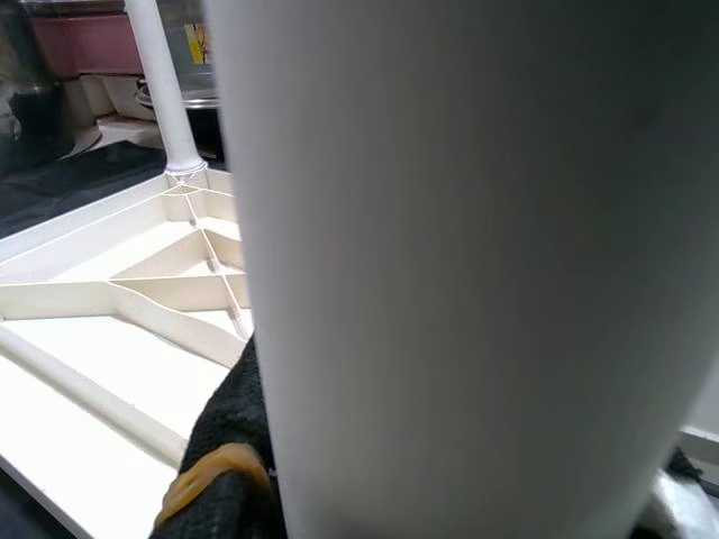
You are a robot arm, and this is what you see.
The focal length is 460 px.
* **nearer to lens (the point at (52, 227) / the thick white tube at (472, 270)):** The thick white tube at (472, 270)
